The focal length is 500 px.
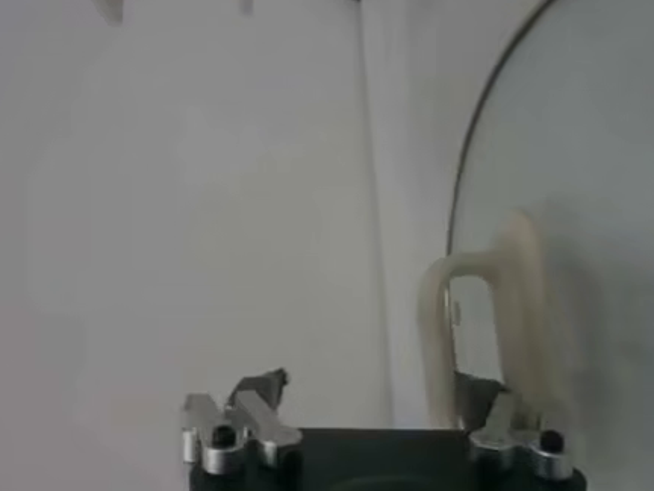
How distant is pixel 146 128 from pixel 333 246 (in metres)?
0.211

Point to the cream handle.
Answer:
(488, 335)

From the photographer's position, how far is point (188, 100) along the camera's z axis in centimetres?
49.4

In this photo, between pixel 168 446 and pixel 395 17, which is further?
pixel 168 446

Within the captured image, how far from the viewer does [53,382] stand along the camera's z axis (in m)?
0.462

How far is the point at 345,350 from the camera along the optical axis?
1.604 feet

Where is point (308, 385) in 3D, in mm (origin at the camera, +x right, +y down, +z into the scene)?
(-18, 136, 483)

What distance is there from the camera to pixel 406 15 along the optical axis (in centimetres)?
34.9

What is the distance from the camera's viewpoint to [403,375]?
0.449 metres

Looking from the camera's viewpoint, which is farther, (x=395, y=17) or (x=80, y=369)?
(x=80, y=369)

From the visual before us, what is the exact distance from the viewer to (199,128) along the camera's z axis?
493 mm

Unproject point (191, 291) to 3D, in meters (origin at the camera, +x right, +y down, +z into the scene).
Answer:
(-0.128, 0.044, 0.480)

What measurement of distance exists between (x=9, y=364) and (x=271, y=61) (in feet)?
1.227

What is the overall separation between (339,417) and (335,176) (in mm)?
237

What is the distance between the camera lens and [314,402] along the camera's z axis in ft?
1.581

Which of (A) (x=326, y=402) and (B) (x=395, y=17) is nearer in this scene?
(B) (x=395, y=17)

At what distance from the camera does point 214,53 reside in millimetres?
500

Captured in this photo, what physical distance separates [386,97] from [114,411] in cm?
37.3
